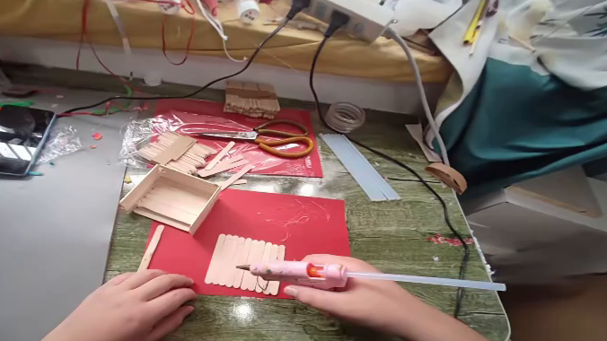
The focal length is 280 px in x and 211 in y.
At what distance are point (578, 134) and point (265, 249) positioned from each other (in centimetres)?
63.9

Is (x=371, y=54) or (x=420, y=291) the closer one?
(x=420, y=291)

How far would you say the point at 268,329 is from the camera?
1.029 ft

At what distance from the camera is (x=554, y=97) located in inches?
25.56

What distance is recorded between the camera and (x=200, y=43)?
1.476ft

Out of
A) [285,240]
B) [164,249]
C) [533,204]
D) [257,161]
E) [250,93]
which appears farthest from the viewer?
[533,204]

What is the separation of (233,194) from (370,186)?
0.249 meters

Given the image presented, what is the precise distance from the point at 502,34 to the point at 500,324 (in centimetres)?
65.1

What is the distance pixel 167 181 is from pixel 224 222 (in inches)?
4.64

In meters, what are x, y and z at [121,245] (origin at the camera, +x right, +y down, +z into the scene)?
(-0.241, 0.128, 0.322)

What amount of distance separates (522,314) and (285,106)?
1056 millimetres

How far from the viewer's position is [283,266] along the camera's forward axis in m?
0.279

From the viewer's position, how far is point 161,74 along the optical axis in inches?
21.66

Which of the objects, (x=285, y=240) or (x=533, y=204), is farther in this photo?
(x=533, y=204)

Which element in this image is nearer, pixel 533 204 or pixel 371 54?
pixel 371 54

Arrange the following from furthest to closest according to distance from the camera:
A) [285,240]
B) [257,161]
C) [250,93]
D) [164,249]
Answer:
[250,93]
[257,161]
[285,240]
[164,249]

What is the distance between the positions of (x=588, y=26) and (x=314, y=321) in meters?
0.783

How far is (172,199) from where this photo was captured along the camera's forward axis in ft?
1.242

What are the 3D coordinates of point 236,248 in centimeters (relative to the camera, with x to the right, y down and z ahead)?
(-9.3, 14.5, 37.1)

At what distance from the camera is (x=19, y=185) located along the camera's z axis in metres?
0.330

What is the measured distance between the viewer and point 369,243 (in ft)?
1.497

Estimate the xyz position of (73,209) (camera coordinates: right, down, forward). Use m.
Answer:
(-0.311, 0.066, 0.329)

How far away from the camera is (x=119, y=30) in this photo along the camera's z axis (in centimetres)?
41.2
